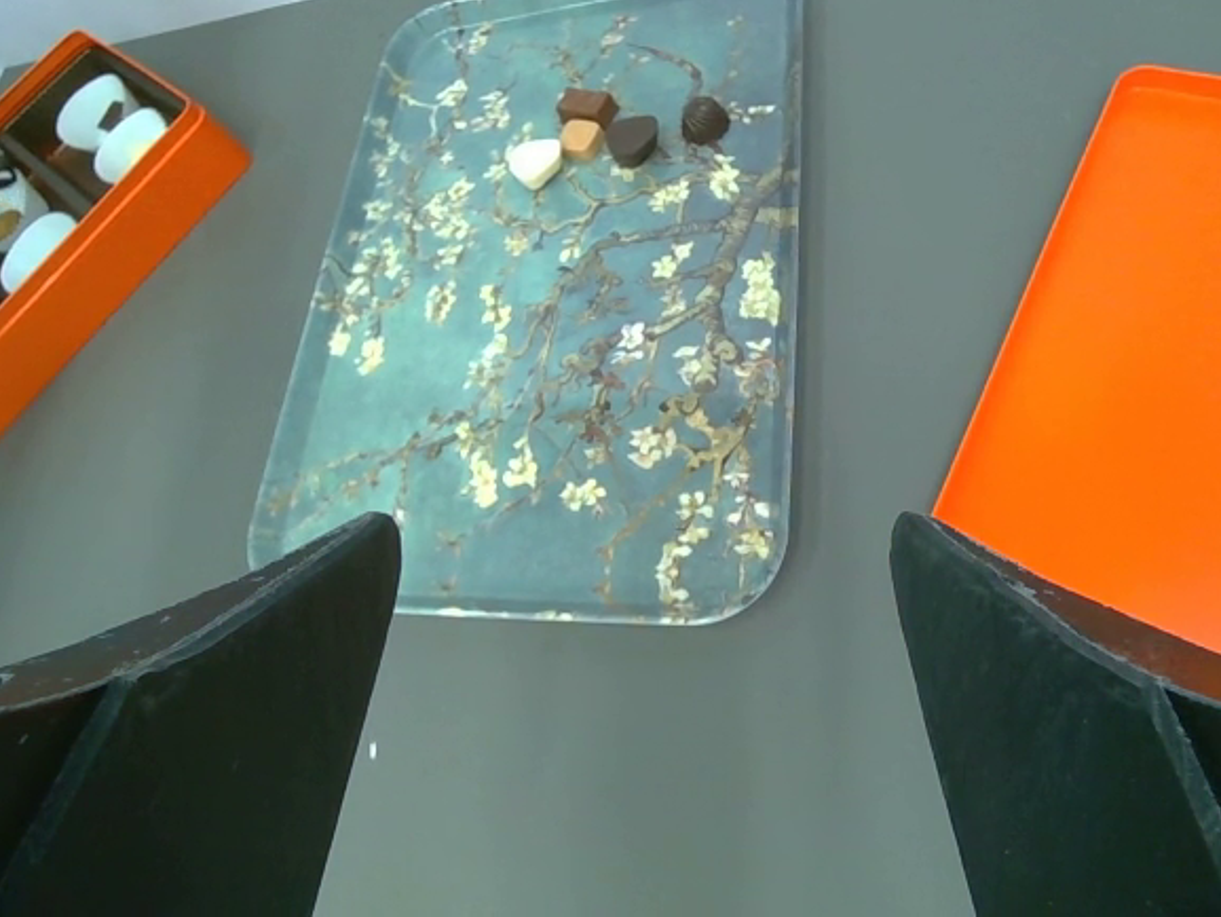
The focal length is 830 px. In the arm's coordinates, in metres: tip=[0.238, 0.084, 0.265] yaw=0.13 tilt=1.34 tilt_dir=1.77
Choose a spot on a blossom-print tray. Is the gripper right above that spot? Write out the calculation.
Blossom-print tray: pixel (622, 607)
Where the gripper would land: (807, 706)
Gap right in the image ≈ -0.086 m
Gap up in the image ≈ 0.050 m
Image right, in the arm's axes = (cos(yaw), sin(yaw)) = (cos(0.13), sin(0.13)) = (0.992, 0.130)
Image up, in the arm's axes = (-sin(yaw), cos(yaw)) = (-0.130, 0.992)
Move = gap right × image right + gap up × image up = -0.086 × (0.992, 0.130) + 0.050 × (-0.130, 0.992) = (-0.092, 0.038) m
Goal = tip + move = (0.238, 0.084) + (-0.092, 0.038) = (0.146, 0.122) m
Length of the move = √((-0.092)² + 0.038²) = 0.100 m
Lined up (within 0.02 m)? 0.100 ≥ 0.02, so no
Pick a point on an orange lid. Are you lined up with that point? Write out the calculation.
Orange lid: pixel (1171, 389)
Where the gripper would land: (807, 706)
Gap right in the image ≈ 0.179 m
Gap up in the image ≈ 0.132 m
Image right, in the arm's axes = (cos(yaw), sin(yaw)) = (cos(0.13), sin(0.13)) = (0.992, 0.130)
Image up, in the arm's axes = (-sin(yaw), cos(yaw)) = (-0.130, 0.992)
Move = gap right × image right + gap up × image up = 0.179 × (0.992, 0.130) + 0.132 × (-0.130, 0.992) = (0.160, 0.154) m
Goal = tip + move = (0.238, 0.084) + (0.160, 0.154) = (0.398, 0.238) m
Length of the move = √(0.160² + 0.154²) = 0.222 m
Lined up (within 0.02 m)? 0.222 ≥ 0.02, so no
